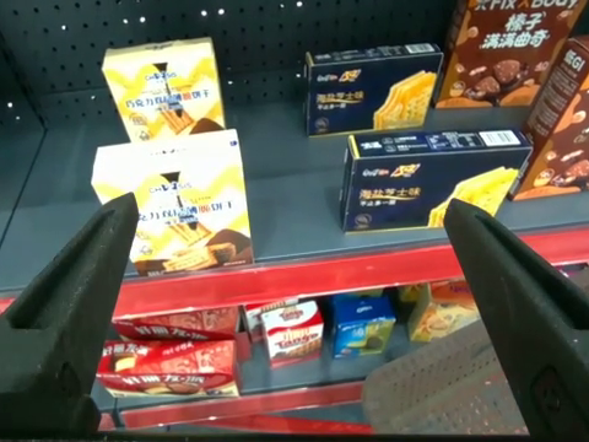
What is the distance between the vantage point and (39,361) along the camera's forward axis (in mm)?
67

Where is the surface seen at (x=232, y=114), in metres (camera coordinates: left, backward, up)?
(0.090, -0.571, 0.152)

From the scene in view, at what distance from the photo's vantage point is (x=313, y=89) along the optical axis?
1.573 ft

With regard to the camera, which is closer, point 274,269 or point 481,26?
point 274,269

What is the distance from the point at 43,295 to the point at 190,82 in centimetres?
38.2

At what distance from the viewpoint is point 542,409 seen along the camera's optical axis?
0.09 meters

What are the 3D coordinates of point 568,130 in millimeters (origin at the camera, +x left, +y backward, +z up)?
(-258, -398, 86)

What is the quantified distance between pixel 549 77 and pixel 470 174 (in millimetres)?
123

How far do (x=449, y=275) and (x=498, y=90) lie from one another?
0.30 meters

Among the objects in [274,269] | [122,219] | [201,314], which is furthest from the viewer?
[201,314]

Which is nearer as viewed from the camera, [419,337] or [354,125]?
[354,125]

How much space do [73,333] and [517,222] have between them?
467 millimetres

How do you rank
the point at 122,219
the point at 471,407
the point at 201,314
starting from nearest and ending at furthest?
1. the point at 122,219
2. the point at 471,407
3. the point at 201,314

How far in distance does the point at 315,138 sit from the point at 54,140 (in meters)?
0.36

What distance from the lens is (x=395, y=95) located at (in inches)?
20.09

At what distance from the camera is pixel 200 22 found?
489mm

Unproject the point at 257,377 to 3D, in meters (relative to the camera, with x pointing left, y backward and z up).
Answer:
(0.070, -0.731, -0.286)

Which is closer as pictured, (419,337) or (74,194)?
(74,194)

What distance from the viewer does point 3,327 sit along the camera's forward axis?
2.81 inches

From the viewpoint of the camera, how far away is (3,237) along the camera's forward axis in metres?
0.43

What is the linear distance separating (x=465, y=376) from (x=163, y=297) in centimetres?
34.2

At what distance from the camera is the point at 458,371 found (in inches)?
17.50

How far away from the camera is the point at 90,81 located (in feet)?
1.70
